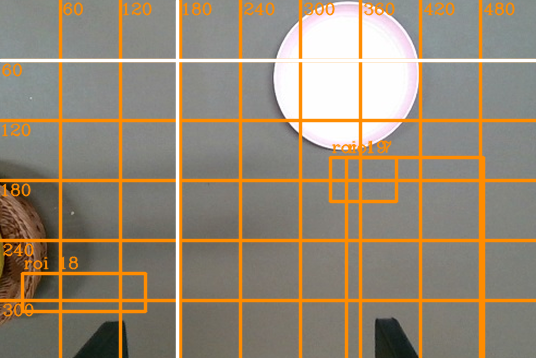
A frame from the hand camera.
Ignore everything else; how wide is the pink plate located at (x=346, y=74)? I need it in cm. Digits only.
20.0
